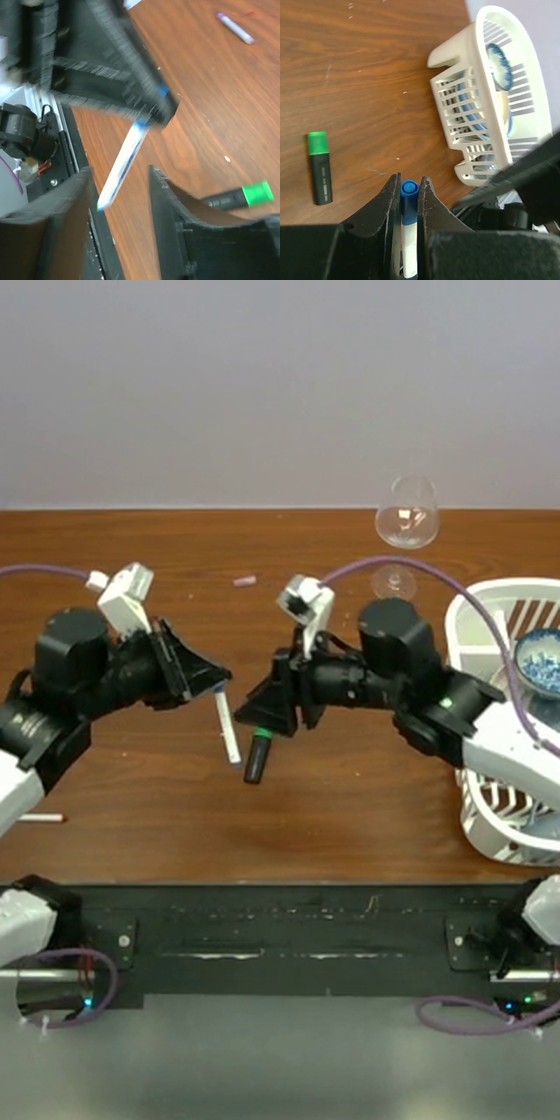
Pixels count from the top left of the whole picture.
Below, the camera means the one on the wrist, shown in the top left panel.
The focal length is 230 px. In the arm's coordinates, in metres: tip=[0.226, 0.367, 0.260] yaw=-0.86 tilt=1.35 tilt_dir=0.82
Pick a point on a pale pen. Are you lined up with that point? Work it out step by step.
Pale pen: at (234, 27)
Spot straight below the gripper: (190, 217)
Error right in the picture: about 0.128 m
Error up in the picture: about 0.327 m
Picture right, in the arm's axes = (cos(yaw), sin(yaw)) = (cos(-0.86), sin(-0.86)) = (0.652, -0.758)
Picture up, in the arm's axes = (-sin(yaw), cos(yaw)) = (0.758, 0.652)
Move = error right * picture right + error up * picture up = 0.128 * (0.652, -0.758) + 0.327 * (0.758, 0.652) = (0.331, 0.116) m
Target = tip + move = (0.226, 0.367) + (0.331, 0.116) = (0.557, 0.483) m
Length of the move = sqrt(0.331^2 + 0.116^2) = 0.351 m
Lined up (within 0.02 m)? 0.351 >= 0.02, so no
